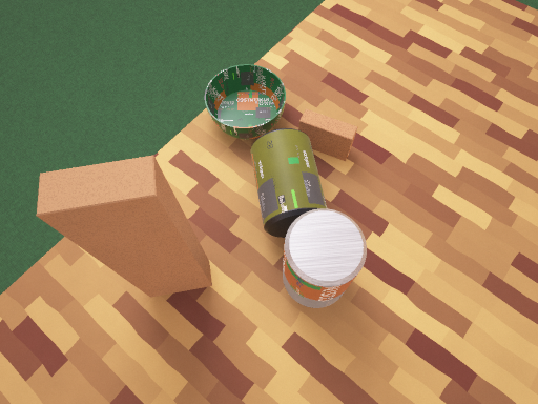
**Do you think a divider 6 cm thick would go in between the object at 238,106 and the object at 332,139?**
no

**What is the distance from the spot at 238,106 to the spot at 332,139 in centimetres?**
~15 cm

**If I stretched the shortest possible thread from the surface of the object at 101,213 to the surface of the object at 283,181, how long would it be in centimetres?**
~7 cm

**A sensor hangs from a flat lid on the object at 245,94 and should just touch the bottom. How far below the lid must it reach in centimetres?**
~4 cm

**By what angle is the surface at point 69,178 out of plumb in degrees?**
~90°

